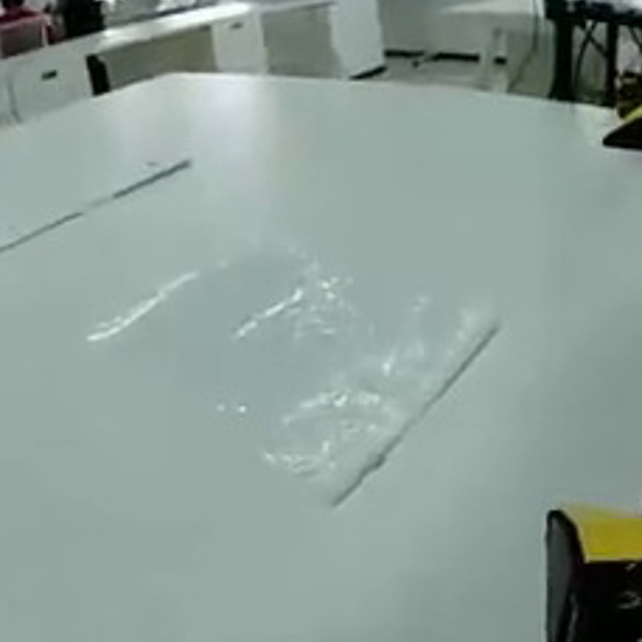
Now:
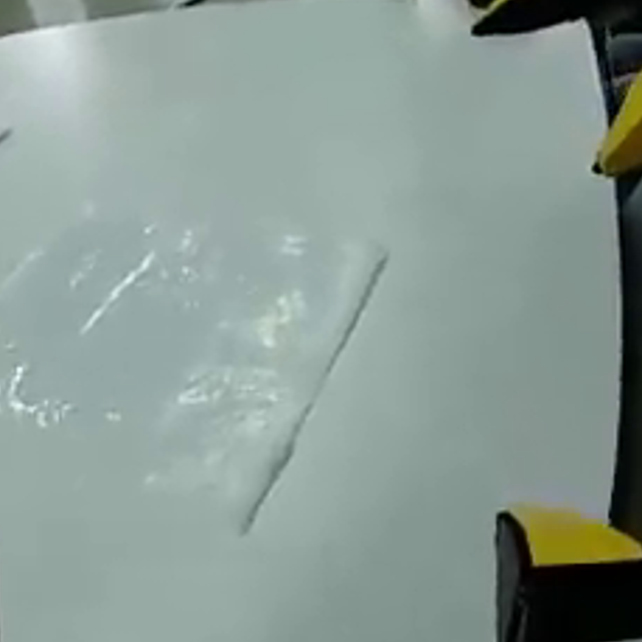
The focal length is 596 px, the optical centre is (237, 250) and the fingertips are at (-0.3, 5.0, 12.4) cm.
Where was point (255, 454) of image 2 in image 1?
[354, 458]
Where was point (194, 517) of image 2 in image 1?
[293, 495]
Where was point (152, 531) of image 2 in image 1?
[255, 500]
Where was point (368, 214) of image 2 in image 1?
[494, 292]
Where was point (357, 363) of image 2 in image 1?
[456, 402]
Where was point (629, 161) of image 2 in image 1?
out of view
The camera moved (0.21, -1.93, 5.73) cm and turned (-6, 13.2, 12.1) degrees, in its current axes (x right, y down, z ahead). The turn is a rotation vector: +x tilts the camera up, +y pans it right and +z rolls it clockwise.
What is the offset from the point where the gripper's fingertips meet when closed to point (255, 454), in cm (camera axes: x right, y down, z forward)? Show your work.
Same point in image 1: (354, 458)
Lens distortion: noticeable, but triangulation still works here
With the camera's turn undone = (354, 458) rotated by (6, -13.2, -12.1) degrees = (247, 373)
Disparity in y = 373 − 454 = -81 px
Pixels from centre = 373 − 250 = 123 px
Depth = (focal length × move down − pixels from centre × move ahead) / disparity = (596 × (-1.93) − 123 × 5.73) / (-81) = (-1150.28 − 704.79) / (-81) = -1855.07 / (-81) = 22.9 cm
Right of the camera ≈ 0.7 cm
Down from the camera ≈ 8.2 cm
From the fingertips = (right, down, depth) − fingertips = (0.7, 8.2, 22.9) − (-0.3, 5.0, 12.4) = (1.0, 3.2, 10.5) cm
If I closed now, would that point be between the fingertips? no
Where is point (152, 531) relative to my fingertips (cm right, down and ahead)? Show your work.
Same point in image 1: (255, 500)
Lens distortion: too large to triangulate
Estimated depth ≈ 21.2 cm
Right of the camera ≈ -3.3 cm
Down from the camera ≈ 10.9 cm
From the fingertips = (right, down, depth) − fingertips = (-3.3, 10.9, 21.2) − (-0.3, 5.0, 12.4) = (-3.0, 5.9, 8.8) cm
If I closed now, would that point be between the fingertips? no
